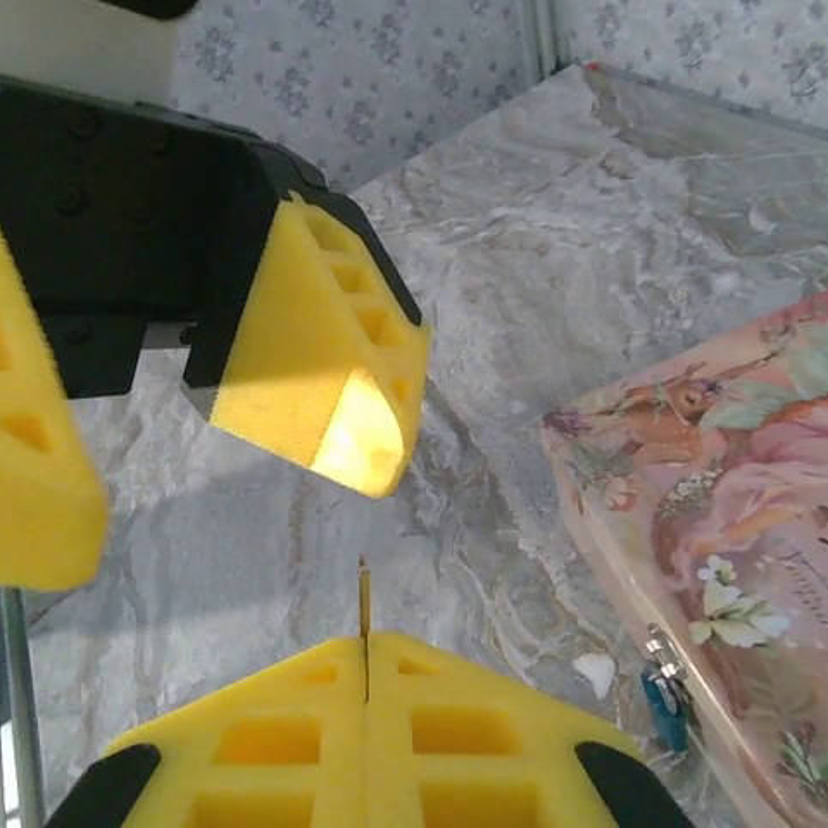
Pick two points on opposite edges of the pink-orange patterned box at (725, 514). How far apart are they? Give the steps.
Physical size ≈ 19.8 cm
Edge pixels: (725, 335), (725, 784)
Apparent size = 784 − 335 = 449 px
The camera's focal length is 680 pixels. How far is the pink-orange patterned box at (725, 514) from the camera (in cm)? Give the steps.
Depth = focal length × physical size ÷ apparent size = 680 × 19.8 ÷ 449 = 30.0 cm
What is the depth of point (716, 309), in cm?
44.8
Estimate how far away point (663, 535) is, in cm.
27.3
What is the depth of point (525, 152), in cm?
64.9
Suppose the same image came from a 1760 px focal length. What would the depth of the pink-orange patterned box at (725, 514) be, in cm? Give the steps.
Depth = focal length × physical size ÷ apparent size = 1760 × 19.8 ÷ 449 = 77.6 cm
